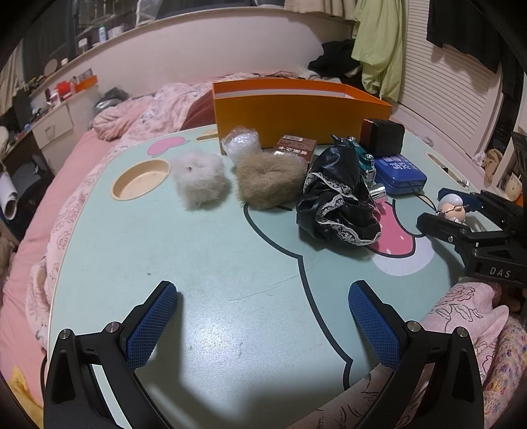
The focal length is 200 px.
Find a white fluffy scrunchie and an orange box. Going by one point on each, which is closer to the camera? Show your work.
White fluffy scrunchie: pixel (197, 181), depth ≈ 14.8 cm
Orange box: pixel (296, 112), depth ≈ 19.4 cm
Comparison: 14.8 < 19.4
Closer to the camera: white fluffy scrunchie
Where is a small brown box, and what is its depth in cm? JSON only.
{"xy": [296, 147], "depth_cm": 19.1}
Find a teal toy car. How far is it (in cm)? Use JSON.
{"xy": [366, 164], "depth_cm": 16.8}
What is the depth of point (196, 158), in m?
0.164
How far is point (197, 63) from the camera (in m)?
0.944
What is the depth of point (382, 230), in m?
0.144
